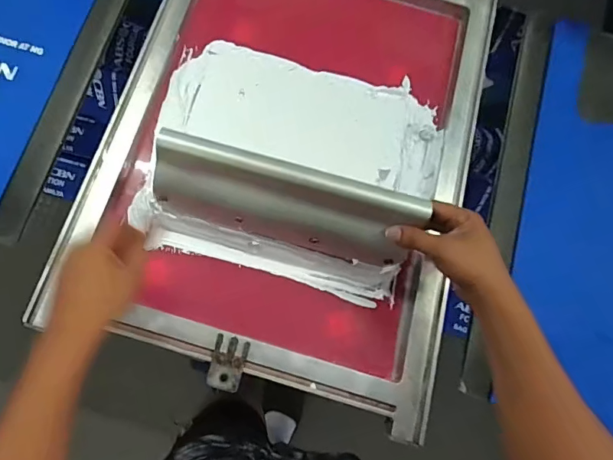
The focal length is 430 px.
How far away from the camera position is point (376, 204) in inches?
19.18

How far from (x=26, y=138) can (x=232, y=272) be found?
0.345m

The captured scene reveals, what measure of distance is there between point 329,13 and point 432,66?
17.7 cm

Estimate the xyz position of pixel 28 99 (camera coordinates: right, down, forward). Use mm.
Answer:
(-397, -187, 564)

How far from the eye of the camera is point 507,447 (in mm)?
430

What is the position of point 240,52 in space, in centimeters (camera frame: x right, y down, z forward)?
(-9.8, -26.0, 61.4)

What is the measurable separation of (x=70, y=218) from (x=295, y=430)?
3.312 ft

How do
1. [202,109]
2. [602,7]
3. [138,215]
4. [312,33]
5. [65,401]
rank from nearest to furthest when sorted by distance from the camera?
[65,401] → [138,215] → [202,109] → [312,33] → [602,7]

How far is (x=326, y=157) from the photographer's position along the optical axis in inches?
24.54

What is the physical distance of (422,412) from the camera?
530 mm

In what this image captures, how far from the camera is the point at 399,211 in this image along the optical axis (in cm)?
48.4

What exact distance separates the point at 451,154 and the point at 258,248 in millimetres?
293

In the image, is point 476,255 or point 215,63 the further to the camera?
point 215,63

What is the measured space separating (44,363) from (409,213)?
1.235ft

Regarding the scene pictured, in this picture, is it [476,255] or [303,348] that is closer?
[476,255]

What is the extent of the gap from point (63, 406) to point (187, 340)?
0.177m

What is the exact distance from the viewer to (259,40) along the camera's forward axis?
654 mm

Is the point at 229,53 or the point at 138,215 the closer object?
the point at 138,215

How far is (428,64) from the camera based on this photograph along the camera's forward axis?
66.2 centimetres

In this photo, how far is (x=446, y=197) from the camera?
1.961 feet

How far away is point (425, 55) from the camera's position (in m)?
0.664

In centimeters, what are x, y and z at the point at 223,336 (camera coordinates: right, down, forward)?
(-10.0, 12.5, 50.4)

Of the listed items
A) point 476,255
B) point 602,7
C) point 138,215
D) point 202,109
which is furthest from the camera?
point 602,7
